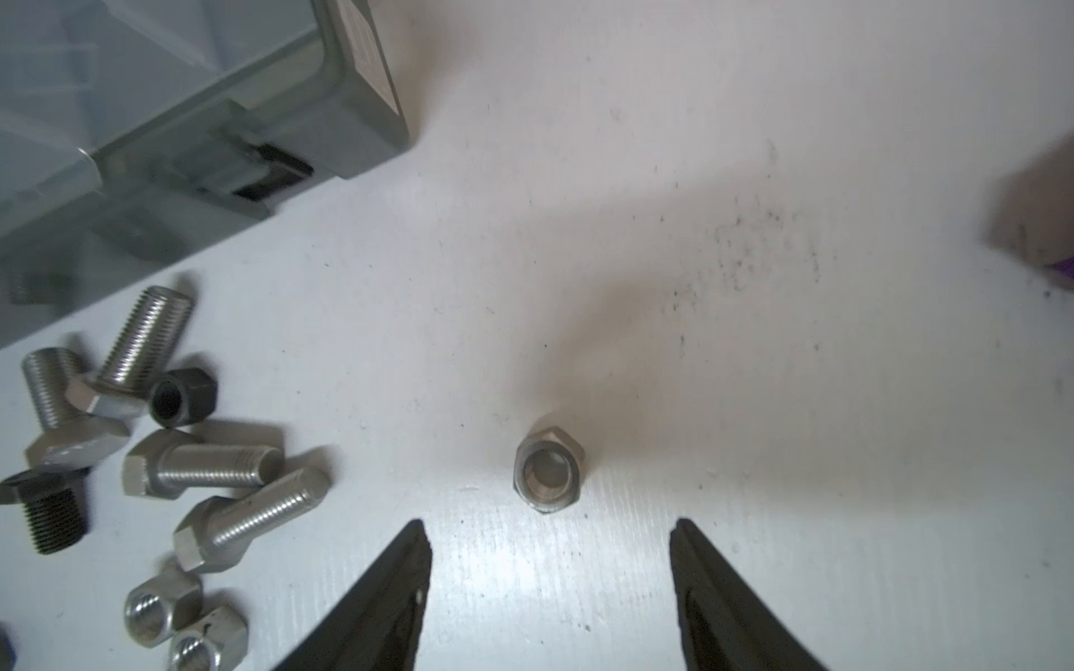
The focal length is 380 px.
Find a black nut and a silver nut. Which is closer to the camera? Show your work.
Black nut: at (184, 392), depth ~ 15.4 cm
Silver nut: at (550, 455), depth ~ 13.1 cm
Compare the depths: 13.1 < 15.4
Closer: silver nut
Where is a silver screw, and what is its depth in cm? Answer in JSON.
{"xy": [218, 529], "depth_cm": 14.1}
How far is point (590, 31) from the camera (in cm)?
14.2
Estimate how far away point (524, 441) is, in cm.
13.7
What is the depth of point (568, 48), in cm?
14.3
